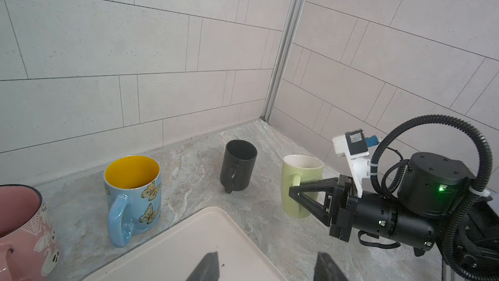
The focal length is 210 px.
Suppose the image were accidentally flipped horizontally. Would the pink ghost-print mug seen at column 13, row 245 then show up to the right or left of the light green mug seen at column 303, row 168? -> right
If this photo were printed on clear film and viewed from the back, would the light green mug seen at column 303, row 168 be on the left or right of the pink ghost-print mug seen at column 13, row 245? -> left
